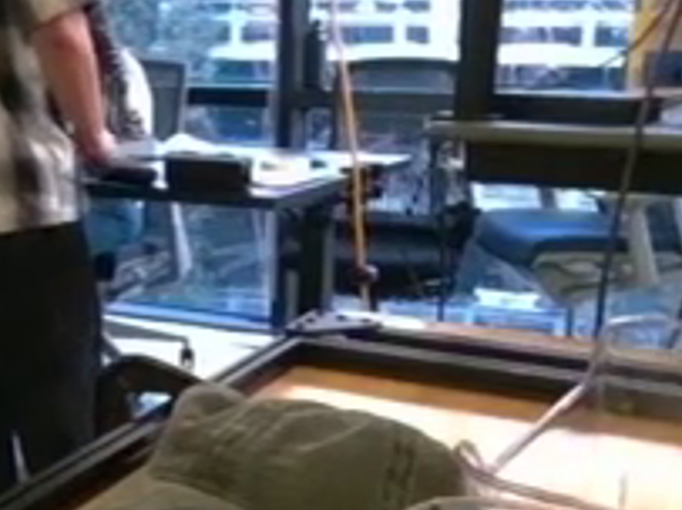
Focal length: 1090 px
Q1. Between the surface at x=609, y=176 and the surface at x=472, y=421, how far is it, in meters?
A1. 0.551 m

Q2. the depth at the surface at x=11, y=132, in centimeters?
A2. 148.6 cm

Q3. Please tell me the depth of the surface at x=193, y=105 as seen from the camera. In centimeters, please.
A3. 384.2 cm

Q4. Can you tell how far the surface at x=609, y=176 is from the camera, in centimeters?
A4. 121.3 cm

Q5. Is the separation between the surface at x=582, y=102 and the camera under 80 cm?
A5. no

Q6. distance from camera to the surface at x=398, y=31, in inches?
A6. 143.7 in

